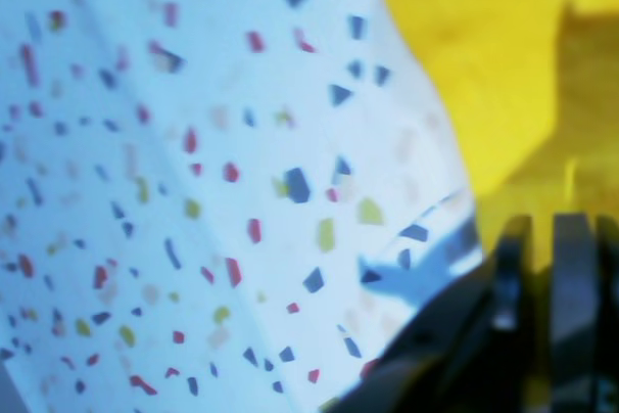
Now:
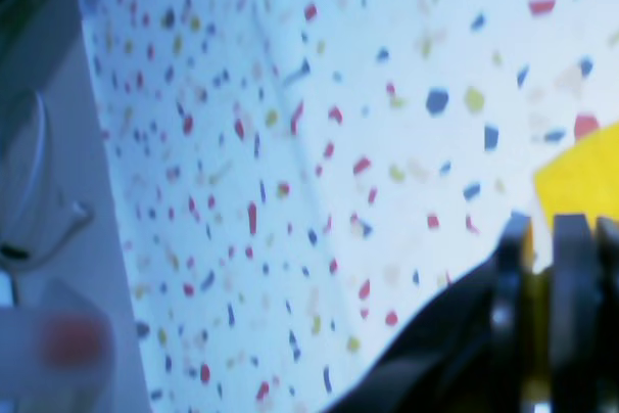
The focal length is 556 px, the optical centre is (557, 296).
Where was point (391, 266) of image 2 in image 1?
[216, 106]
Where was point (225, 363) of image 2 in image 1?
[51, 251]
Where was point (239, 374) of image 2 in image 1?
[72, 262]
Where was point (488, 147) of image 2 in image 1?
out of view
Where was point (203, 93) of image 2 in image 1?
out of view
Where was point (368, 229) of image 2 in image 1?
[176, 61]
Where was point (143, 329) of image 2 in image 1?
out of view
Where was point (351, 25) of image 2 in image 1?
out of view
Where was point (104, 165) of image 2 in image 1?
out of view
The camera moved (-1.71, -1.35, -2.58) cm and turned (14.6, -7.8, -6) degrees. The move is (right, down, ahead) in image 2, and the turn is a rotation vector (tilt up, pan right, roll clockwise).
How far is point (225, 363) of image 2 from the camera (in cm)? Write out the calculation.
In image 1: (51, 251)
Lens distortion: too large to triangulate
Depth ≈ 36.0 cm
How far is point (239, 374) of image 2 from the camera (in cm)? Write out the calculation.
In image 1: (72, 262)
Lens distortion: too large to triangulate
Depth ≈ 35.2 cm
